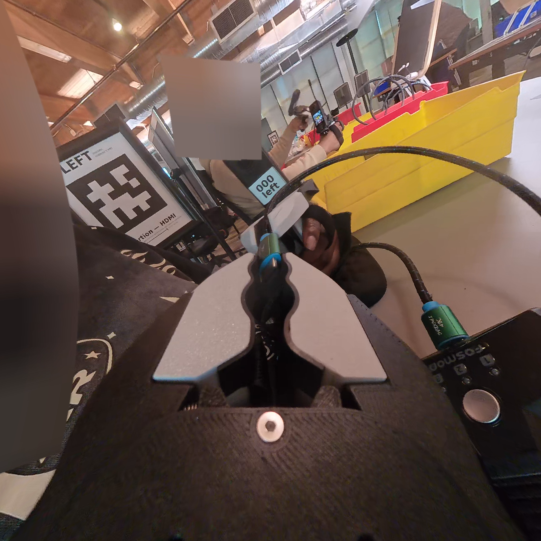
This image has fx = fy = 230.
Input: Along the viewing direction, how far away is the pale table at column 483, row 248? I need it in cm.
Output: 23.0cm
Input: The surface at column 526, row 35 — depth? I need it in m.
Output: 1.597m
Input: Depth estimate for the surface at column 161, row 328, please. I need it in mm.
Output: 78mm
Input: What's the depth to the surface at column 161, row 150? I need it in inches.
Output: 31.2in
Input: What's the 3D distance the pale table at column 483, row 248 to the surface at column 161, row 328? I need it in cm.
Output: 29.9cm
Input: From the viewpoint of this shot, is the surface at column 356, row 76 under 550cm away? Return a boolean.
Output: true
